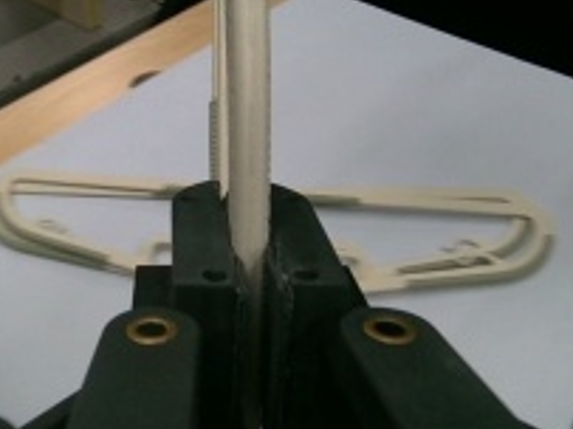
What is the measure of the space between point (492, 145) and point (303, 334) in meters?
0.505

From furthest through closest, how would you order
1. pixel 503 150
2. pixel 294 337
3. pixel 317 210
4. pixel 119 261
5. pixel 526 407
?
pixel 503 150, pixel 317 210, pixel 119 261, pixel 526 407, pixel 294 337

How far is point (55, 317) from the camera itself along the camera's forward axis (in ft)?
1.269

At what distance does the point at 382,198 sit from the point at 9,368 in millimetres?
295

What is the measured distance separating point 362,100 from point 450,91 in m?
0.083

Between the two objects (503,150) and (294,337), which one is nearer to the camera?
(294,337)

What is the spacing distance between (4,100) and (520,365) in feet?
4.833

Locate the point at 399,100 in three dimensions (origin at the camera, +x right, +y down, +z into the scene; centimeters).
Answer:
(9.9, -10.5, 58.4)

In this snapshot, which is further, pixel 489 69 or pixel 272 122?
pixel 489 69

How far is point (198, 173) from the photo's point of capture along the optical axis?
49.5 centimetres

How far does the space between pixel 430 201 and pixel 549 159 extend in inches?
4.65

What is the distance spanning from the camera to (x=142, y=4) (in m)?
1.890

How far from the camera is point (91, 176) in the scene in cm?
47.7

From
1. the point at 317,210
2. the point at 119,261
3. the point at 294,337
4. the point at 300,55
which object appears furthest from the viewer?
the point at 300,55

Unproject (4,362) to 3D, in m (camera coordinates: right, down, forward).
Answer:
(-0.176, 0.093, 0.360)

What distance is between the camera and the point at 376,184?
50.5 centimetres

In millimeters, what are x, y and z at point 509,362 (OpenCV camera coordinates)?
(131, 89, 401)

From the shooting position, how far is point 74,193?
0.465 meters

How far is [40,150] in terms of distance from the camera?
496 millimetres

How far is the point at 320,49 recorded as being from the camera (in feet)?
2.092

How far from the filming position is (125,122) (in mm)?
532

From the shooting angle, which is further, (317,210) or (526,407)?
(317,210)

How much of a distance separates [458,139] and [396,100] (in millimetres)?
69
